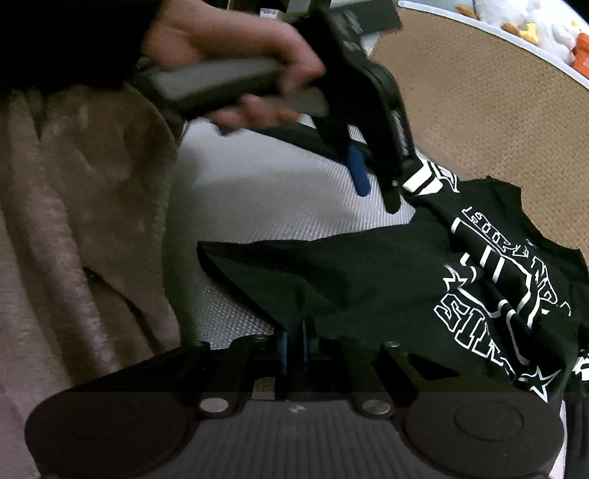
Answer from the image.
- What depth would a depth sensor at the camera report for pixel (492, 79)?
- 402 millimetres
- which one is more distant pixel (501, 161) or pixel (385, 440)
- pixel (501, 161)
- pixel (394, 52) further from lens than pixel (443, 47)
- yep
